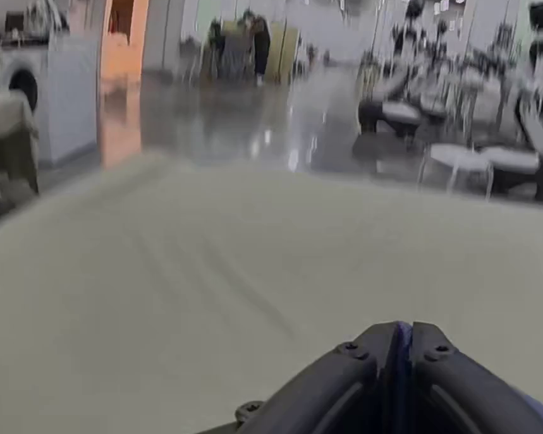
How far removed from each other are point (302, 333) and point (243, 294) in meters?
0.121

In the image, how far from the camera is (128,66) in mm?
7035

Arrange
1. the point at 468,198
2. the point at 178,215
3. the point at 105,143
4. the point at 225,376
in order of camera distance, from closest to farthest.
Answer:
the point at 225,376
the point at 178,215
the point at 468,198
the point at 105,143

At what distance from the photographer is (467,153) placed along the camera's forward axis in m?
1.609

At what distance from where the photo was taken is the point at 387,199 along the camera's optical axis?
3.127 feet

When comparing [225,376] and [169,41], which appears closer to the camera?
[225,376]

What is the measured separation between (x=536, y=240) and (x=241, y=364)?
0.776 m

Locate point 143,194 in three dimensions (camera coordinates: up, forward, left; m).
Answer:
(0.048, 0.884, 0.322)

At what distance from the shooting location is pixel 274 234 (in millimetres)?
750

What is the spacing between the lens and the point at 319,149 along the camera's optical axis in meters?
3.340

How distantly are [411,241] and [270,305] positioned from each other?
367mm

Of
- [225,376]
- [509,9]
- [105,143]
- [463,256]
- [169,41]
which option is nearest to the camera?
[225,376]

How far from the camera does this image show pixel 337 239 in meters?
0.736

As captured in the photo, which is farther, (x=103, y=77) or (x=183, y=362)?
(x=103, y=77)

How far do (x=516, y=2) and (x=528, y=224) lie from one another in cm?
594.3

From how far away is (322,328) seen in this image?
1.643 ft

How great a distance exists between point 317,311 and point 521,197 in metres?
2.494

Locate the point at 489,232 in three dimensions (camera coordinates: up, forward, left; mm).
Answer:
(-51, 784, -539)

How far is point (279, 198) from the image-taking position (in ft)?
3.028

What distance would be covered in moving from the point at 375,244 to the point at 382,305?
202mm

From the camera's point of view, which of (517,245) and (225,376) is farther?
(517,245)

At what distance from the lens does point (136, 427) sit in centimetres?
34.8

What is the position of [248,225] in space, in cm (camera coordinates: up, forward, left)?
(-1.8, 77.7, 5.0)
